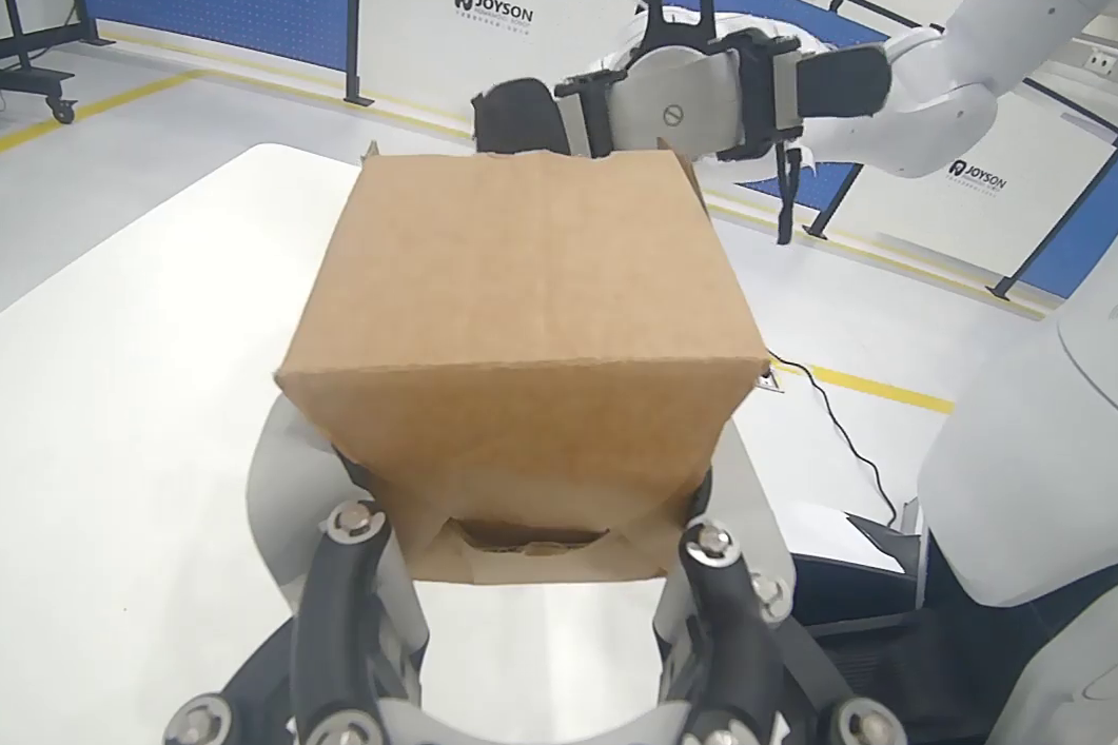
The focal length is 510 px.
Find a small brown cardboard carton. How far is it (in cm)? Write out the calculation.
Location: (531, 342)
Endpoints: (278, 372), (764, 363)
Apparent size = sqrt((764 - 278)^2 + (372 - 363)^2) = 486 px
Physical size: about 7.4 cm
Distance from the camera = focal length * physical size / apparent size = 510 * 7.4 / 486 = 7.8 cm
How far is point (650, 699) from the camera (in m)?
0.283
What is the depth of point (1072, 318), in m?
0.324
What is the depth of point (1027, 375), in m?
0.349
